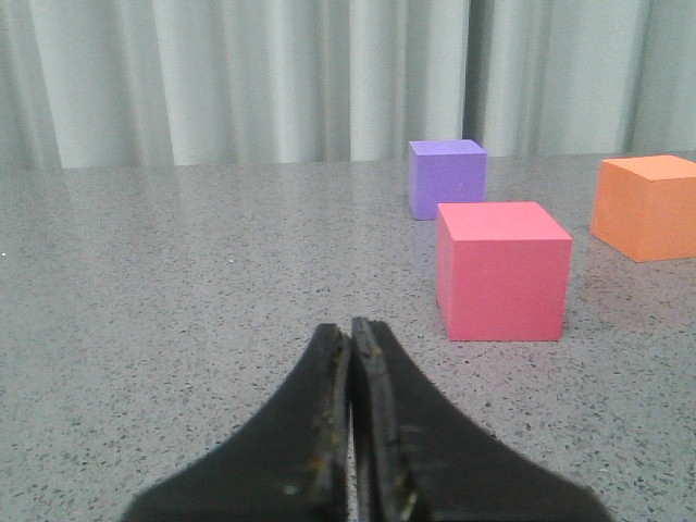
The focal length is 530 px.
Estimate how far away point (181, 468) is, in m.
0.215
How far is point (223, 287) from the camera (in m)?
0.364
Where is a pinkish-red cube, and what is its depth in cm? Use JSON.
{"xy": [504, 252], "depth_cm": 27.6}
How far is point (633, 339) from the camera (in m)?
0.294
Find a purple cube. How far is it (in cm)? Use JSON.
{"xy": [446, 169], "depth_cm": 46.4}
